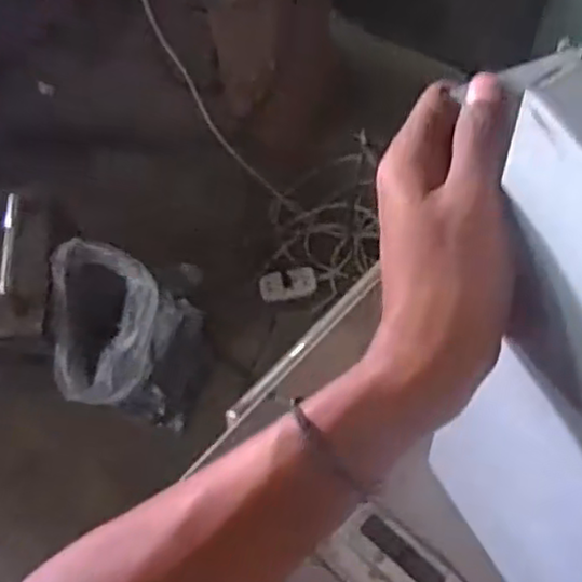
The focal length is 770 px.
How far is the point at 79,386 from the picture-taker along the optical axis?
136.7 centimetres

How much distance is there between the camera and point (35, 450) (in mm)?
1575

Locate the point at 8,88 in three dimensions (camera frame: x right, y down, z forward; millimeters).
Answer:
(-637, -457, 1847)

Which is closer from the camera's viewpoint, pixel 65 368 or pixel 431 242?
pixel 431 242

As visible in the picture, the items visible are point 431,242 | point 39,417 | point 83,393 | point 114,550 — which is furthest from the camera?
point 39,417

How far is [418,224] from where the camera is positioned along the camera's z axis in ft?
1.006

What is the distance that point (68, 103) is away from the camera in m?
1.919

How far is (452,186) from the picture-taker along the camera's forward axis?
30.4 centimetres

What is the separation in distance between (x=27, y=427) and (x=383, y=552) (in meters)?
1.074

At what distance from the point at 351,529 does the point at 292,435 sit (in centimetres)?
38.0

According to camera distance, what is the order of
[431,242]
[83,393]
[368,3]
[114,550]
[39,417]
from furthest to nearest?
[368,3], [39,417], [83,393], [114,550], [431,242]

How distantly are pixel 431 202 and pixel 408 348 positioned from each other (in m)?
0.059

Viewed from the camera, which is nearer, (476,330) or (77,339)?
(476,330)

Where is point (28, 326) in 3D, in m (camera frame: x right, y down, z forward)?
(-0.435, 0.062, 1.322)

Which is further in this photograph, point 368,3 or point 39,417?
point 368,3

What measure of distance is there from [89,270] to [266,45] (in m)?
0.504

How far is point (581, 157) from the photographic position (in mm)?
246

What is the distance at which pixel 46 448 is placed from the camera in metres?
1.579

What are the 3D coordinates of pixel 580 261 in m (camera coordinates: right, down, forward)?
(0.105, -0.011, 0.272)

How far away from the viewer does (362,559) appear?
2.158 feet

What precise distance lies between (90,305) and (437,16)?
3.388ft

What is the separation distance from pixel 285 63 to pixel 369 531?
0.952 m

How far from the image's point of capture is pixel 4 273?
4.287ft
